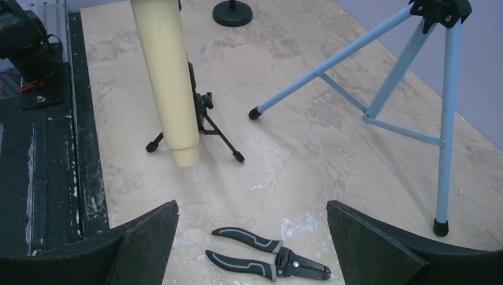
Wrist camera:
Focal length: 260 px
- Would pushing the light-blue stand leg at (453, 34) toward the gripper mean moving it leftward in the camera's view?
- yes
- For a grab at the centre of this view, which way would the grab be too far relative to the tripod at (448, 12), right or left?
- left
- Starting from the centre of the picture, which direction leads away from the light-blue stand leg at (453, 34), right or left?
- left
